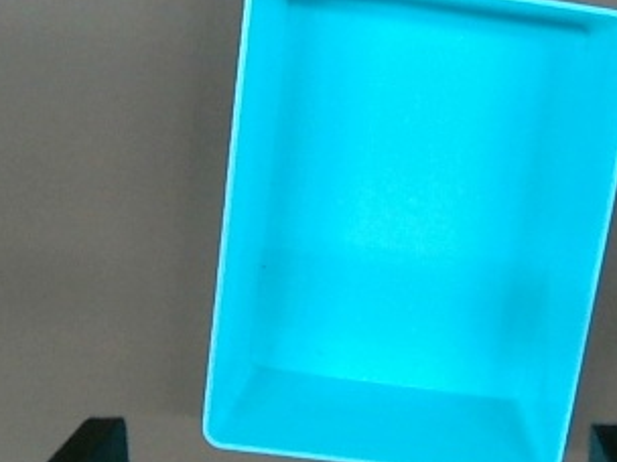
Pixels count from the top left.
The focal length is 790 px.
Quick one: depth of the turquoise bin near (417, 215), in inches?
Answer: approximately 22.8 inches
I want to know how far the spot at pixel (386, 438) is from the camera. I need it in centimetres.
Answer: approximately 55.1 centimetres
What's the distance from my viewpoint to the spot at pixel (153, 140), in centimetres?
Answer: approximately 59.3 centimetres
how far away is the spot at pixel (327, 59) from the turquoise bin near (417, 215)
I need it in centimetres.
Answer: approximately 13.2 centimetres
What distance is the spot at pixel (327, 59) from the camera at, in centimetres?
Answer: approximately 55.6 centimetres
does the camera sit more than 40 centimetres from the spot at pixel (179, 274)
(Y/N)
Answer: Y
